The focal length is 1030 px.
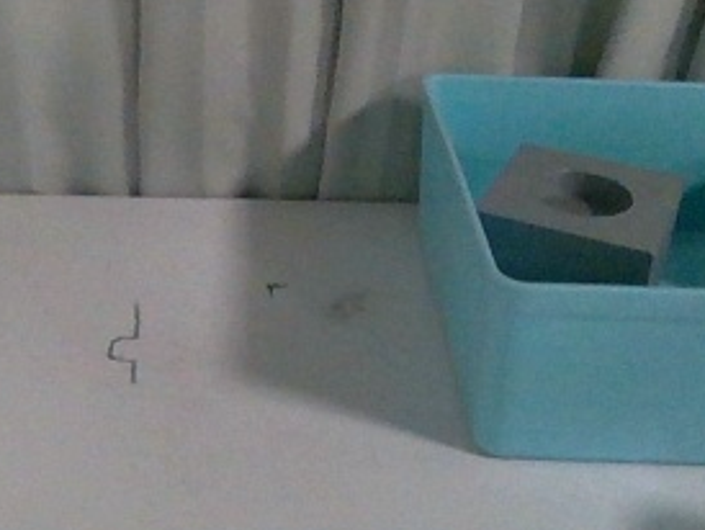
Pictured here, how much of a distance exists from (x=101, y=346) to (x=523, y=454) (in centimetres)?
22.2

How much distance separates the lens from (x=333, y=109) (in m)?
0.651

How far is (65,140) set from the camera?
65.4 centimetres

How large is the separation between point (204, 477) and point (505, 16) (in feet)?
1.090

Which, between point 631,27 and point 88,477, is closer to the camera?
point 88,477

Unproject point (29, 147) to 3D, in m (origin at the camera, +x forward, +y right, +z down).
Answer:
(0.646, -0.210, -0.076)

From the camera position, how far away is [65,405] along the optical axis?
49.9 cm

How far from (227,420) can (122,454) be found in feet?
0.182

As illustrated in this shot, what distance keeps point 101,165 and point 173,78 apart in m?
0.084

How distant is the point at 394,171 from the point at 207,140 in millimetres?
125

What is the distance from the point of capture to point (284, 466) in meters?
0.478

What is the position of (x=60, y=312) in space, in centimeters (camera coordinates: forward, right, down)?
(56.0, -16.4, 2.7)

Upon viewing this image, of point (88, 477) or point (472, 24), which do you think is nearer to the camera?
point (88, 477)

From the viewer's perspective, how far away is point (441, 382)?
0.544 m

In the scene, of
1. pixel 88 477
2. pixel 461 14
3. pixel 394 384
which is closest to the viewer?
pixel 88 477

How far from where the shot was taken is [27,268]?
0.593 metres

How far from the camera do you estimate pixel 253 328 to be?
1.856 ft

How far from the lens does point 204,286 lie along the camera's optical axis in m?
0.595

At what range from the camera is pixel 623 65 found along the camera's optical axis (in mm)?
659

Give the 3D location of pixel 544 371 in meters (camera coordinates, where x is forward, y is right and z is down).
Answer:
(0.464, 0.082, 0.046)

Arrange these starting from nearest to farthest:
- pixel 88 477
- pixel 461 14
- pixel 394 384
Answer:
pixel 88 477
pixel 394 384
pixel 461 14

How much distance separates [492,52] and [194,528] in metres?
0.349

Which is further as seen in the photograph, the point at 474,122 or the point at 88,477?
the point at 474,122
